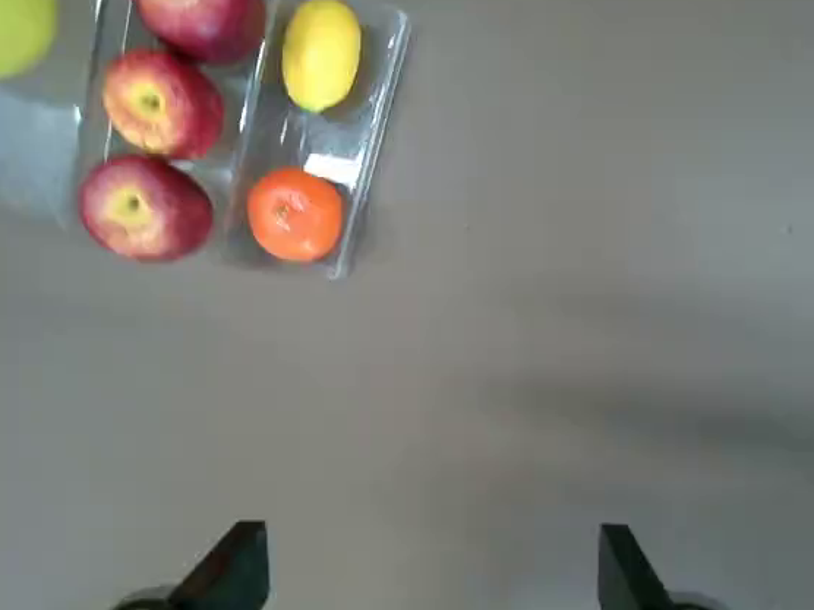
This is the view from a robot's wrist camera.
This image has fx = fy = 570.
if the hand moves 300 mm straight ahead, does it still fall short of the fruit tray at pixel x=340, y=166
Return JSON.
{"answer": true}
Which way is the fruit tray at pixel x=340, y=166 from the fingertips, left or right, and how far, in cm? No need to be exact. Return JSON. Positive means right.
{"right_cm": -11}
